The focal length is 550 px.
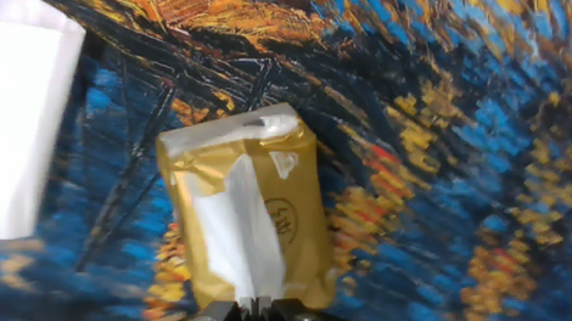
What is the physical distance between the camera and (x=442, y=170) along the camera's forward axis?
1.367ft

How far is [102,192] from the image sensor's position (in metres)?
0.354

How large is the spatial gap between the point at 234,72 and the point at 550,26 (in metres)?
0.233

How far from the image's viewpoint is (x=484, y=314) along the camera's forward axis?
46.7 centimetres

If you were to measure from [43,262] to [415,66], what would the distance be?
0.930ft

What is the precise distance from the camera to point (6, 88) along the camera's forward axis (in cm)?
30.8

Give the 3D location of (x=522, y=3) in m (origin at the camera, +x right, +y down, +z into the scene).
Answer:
(0.166, -0.111, 0.393)

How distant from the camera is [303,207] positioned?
334 mm

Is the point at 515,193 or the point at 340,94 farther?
the point at 515,193

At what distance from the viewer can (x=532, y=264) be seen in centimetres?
46.4

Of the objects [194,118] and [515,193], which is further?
[515,193]

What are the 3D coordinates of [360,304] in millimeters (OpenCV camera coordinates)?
(58, 112, 433)

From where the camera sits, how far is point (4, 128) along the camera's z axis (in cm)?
31.3

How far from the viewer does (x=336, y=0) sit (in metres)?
0.354

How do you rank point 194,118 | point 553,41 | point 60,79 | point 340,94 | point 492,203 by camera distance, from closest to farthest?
point 60,79
point 194,118
point 340,94
point 553,41
point 492,203

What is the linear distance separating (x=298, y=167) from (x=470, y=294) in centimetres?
22.0

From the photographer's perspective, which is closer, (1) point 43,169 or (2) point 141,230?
(1) point 43,169

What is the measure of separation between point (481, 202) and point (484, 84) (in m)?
0.093

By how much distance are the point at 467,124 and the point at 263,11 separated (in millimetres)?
175

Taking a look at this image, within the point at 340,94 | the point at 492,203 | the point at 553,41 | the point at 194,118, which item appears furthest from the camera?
the point at 492,203

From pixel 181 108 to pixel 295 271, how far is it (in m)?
0.126

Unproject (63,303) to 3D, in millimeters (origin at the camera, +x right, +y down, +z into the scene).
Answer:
(-151, 97, 370)

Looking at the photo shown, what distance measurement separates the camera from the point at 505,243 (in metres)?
0.451
